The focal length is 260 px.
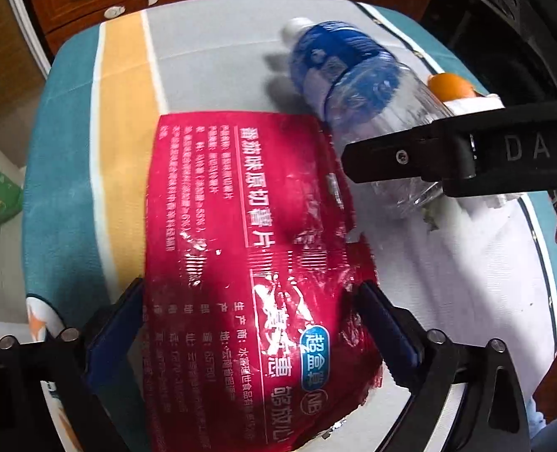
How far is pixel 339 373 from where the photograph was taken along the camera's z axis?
0.351 ft

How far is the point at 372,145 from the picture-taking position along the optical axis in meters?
0.10

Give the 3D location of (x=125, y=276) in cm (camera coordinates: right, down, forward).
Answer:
(-7.5, 2.6, 11.0)

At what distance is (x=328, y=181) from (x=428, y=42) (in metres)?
0.38

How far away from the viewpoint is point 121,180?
126mm

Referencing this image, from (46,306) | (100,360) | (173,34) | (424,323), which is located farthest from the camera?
(173,34)

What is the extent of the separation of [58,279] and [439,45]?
1.854ft

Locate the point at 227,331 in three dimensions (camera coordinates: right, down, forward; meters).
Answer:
(-0.021, 0.046, 0.104)

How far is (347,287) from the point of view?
124mm

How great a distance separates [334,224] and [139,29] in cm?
27.1

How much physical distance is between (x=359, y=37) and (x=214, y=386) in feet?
0.66

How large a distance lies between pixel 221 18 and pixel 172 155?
19.6cm

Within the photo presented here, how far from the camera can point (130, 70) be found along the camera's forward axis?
0.516 feet

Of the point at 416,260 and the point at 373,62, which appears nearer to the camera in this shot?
the point at 373,62

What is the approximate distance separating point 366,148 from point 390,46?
262mm

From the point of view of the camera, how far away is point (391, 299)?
13.2 cm

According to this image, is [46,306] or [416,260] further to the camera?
[416,260]

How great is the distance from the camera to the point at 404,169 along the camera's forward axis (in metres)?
0.09

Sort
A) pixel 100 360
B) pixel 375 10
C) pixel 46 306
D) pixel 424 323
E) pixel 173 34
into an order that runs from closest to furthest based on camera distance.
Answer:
pixel 100 360, pixel 46 306, pixel 424 323, pixel 173 34, pixel 375 10

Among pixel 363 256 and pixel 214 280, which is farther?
pixel 363 256

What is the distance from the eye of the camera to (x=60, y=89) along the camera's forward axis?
0.460 ft

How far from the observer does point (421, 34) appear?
299mm

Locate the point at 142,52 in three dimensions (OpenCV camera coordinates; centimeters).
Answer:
(-11.8, -15.4, 16.7)
